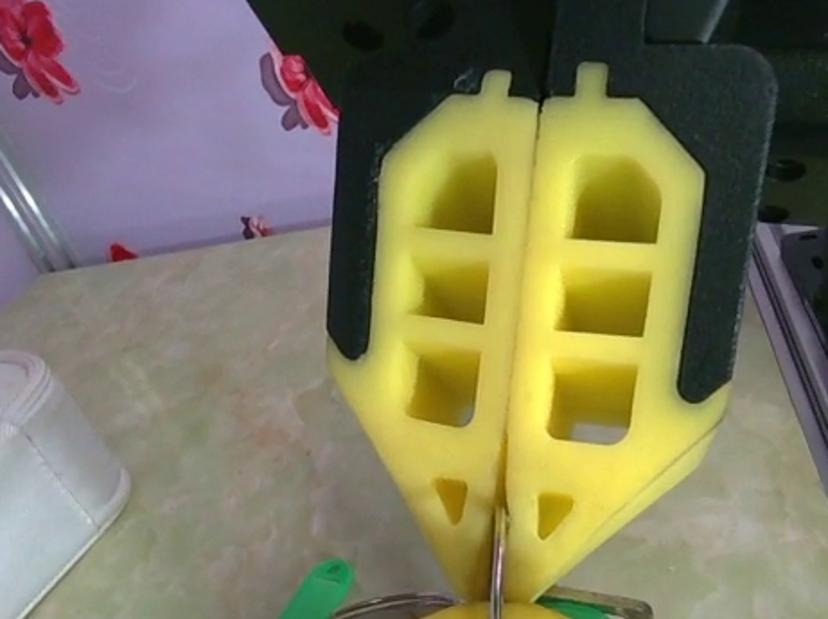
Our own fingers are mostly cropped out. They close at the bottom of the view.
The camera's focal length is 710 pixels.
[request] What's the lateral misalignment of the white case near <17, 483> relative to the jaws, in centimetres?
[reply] left: 24 centimetres
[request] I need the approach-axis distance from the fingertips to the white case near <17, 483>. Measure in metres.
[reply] 0.20 metres
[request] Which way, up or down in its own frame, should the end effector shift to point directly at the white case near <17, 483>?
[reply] down
